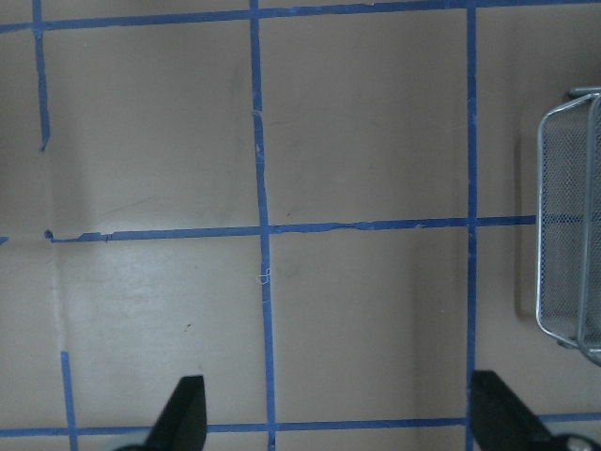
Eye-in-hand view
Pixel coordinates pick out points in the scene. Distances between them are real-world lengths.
(1) Tell me the distance between point (x=357, y=268) and point (x=339, y=345). Tell me briefly.
Solution: approx 9.5 cm
(2) Range to point (x=339, y=345)? Tell me briefly.
Solution: Depth: 51.7 cm.
(3) Estimate depth: point (x=133, y=76). Tell me briefly.
Solution: About 48.9 cm from the camera.
